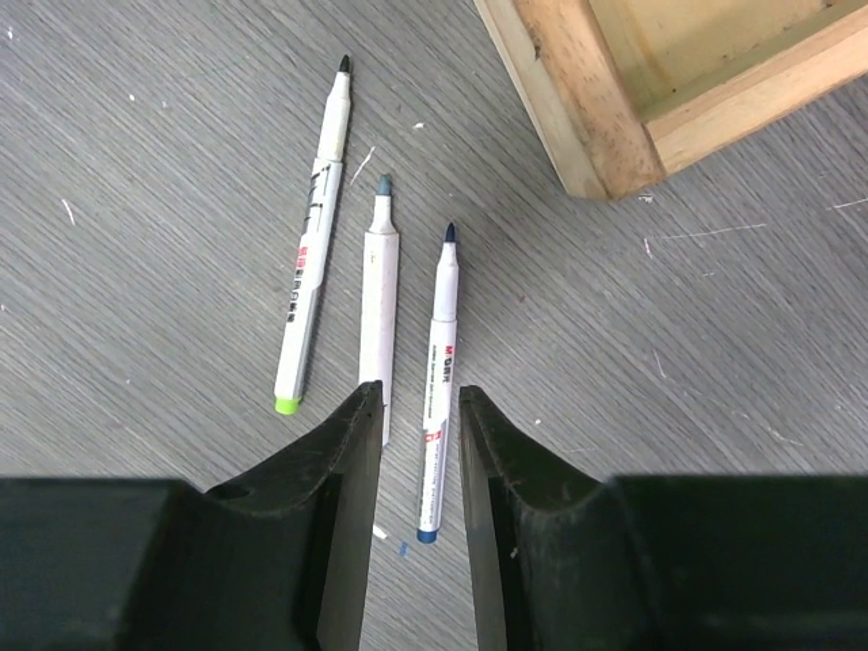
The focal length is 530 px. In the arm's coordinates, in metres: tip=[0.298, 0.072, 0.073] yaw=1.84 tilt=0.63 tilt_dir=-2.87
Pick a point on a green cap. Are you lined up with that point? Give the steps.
Green cap: at (285, 406)
Where the gripper would land if lowered straight down: (421, 337)
Offset right in the image ≈ -0.054 m
Offset up in the image ≈ -0.027 m
Image right, in the arm's axes = (cos(yaw), sin(yaw)) = (cos(1.84), sin(1.84)) = (-0.266, 0.964)
Image up, in the arm's axes = (-sin(yaw), cos(yaw)) = (-0.964, -0.266)
Move = offset right × image right + offset up × image up = -0.054 × (-0.266, 0.964) + (-0.027) × (-0.964, -0.266) = (0.040, -0.045) m
Goal = tip + move = (0.298, 0.072) + (0.040, -0.045) = (0.338, 0.027) m
Length of the move = √(0.040² + (-0.045)²) = 0.060 m
Lined up (within 0.02 m)? 0.060 ≥ 0.02, so no
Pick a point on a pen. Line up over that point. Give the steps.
Pen: at (308, 274)
Where the gripper would land if lowered straight down: (421, 337)
Offset right in the image ≈ -0.042 m
Offset up in the image ≈ 0.026 m
Image right, in the arm's axes = (cos(yaw), sin(yaw)) = (cos(1.84), sin(1.84)) = (-0.266, 0.964)
Image up, in the arm's axes = (-sin(yaw), cos(yaw)) = (-0.964, -0.266)
Move = offset right × image right + offset up × image up = -0.042 × (-0.266, 0.964) + 0.026 × (-0.964, -0.266) = (-0.014, -0.047) m
Goal = tip + move = (0.298, 0.072) + (-0.014, -0.047) = (0.284, 0.025) m
Length of the move = √((-0.014)² + (-0.047)²) = 0.049 m
Lined up already (within 0.02 m)? 0.049 ≥ 0.02, so no
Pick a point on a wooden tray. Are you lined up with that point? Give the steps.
Wooden tray: at (619, 132)
Where the gripper would land if lowered straight down: (421, 337)
Offset right in the image ≈ 0.051 m
Offset up in the image ≈ 0.070 m
Image right, in the arm's axes = (cos(yaw), sin(yaw)) = (cos(1.84), sin(1.84)) = (-0.266, 0.964)
Image up, in the arm's axes = (-sin(yaw), cos(yaw)) = (-0.964, -0.266)
Move = offset right × image right + offset up × image up = 0.051 × (-0.266, 0.964) + 0.070 × (-0.964, -0.266) = (-0.081, 0.031) m
Goal = tip + move = (0.298, 0.072) + (-0.081, 0.031) = (0.217, 0.103) m
Length of the move = √((-0.081)² + 0.031²) = 0.087 m
Lined up (within 0.02 m)? 0.087 ≥ 0.02, so no
